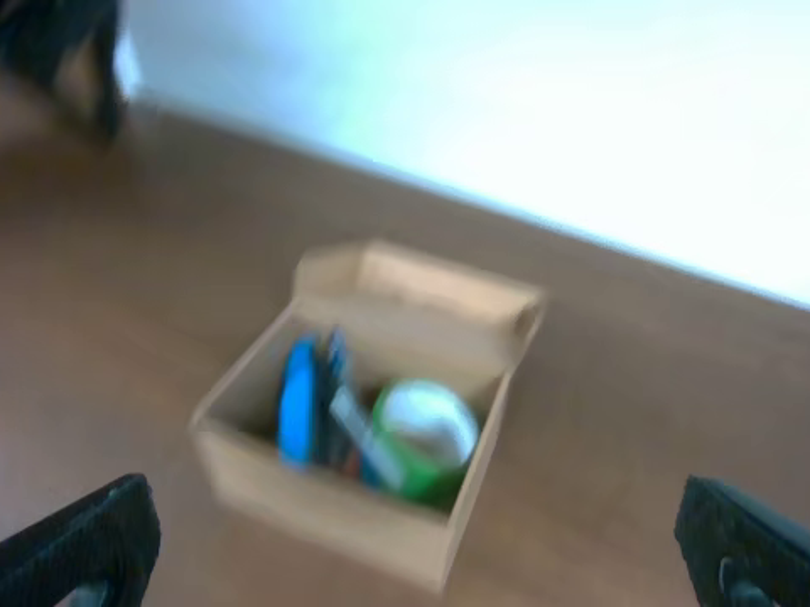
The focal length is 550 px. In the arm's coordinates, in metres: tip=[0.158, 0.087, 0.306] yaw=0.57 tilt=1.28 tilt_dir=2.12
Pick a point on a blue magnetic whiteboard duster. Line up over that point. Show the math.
Blue magnetic whiteboard duster: pixel (297, 418)
Going straight down, the gripper lands: below the image
Gap right in the image ≈ -0.081 m
Gap up in the image ≈ 0.192 m
Image right, in the arm's axes = (cos(yaw), sin(yaw)) = (cos(0.57), sin(0.57)) = (0.842, 0.540)
Image up, in the arm's axes = (-sin(yaw), cos(yaw)) = (-0.540, 0.842)
Move = gap right × image right + gap up × image up = -0.081 × (0.842, 0.540) + 0.192 × (-0.540, 0.842) = (-0.172, 0.118) m
New position = tip + move = (0.158, 0.087) + (-0.172, 0.118) = (-0.014, 0.205) m
Distance to move = √((-0.172)² + 0.118²) = 0.209 m
Lined up before the move (within 0.02 m)? 0.209 ≥ 0.02, so no
